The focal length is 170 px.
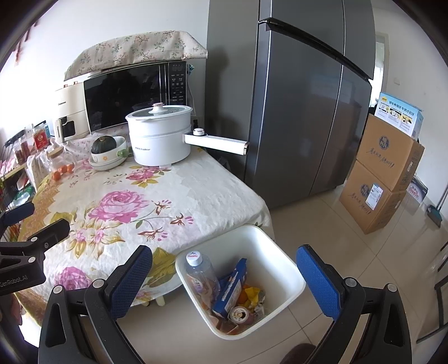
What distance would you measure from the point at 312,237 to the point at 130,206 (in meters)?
0.745

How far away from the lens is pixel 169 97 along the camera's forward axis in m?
0.604

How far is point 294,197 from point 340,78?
63.6cm

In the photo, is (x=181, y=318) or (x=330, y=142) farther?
(x=330, y=142)

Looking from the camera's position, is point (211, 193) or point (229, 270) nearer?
point (211, 193)

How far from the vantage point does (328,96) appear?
53.0 cm

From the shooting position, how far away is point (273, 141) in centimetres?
56.1

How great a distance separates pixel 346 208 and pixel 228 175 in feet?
2.767

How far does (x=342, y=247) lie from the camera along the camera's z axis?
2.194 feet

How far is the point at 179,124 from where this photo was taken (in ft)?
1.593

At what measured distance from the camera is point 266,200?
0.738 m

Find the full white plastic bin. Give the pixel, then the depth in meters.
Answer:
(291, 268), 0.338 meters

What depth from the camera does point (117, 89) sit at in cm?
48.7

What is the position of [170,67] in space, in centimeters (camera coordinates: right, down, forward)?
(-21.7, -52.0, 52.0)

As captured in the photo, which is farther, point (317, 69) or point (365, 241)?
point (365, 241)

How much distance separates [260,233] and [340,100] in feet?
2.315

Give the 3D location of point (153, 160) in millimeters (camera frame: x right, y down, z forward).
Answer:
(-227, -119, 509)

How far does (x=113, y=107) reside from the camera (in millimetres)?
526
